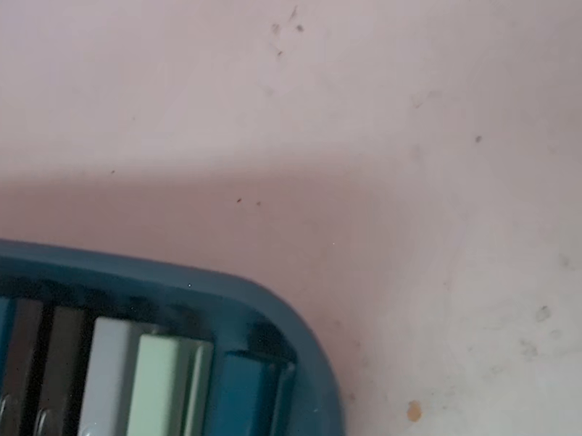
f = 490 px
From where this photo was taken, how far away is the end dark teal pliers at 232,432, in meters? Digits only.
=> 0.206
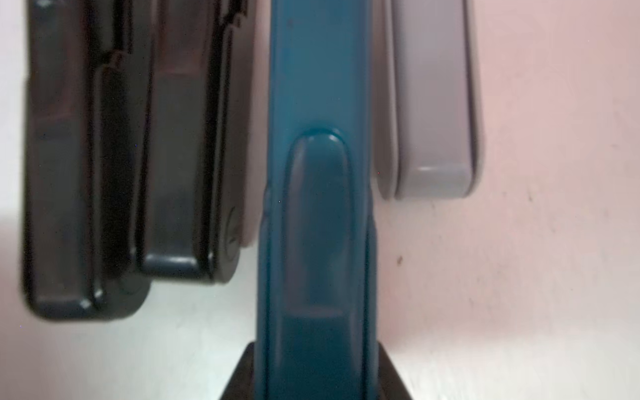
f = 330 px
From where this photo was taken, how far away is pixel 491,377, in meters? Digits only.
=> 0.120
